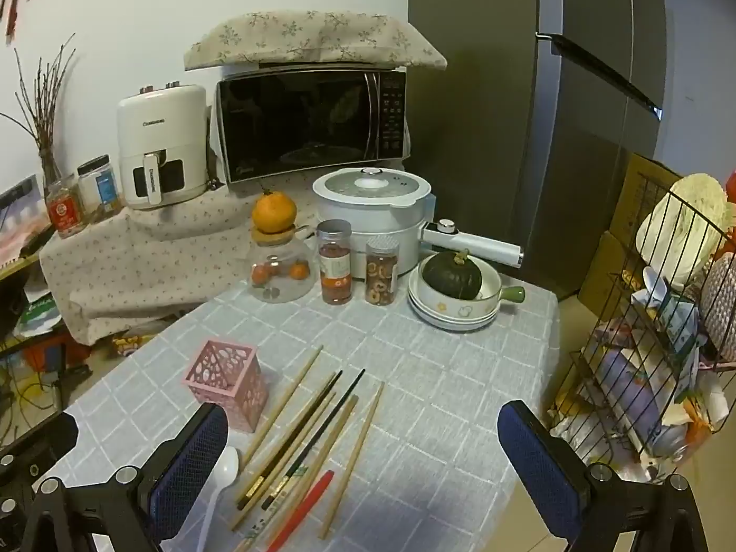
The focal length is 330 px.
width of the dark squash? Approximately 9.9 centimeters.
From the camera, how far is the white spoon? Approximately 34.5 centimeters.
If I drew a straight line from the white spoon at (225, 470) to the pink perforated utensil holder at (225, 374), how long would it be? Approximately 13.1 centimeters.
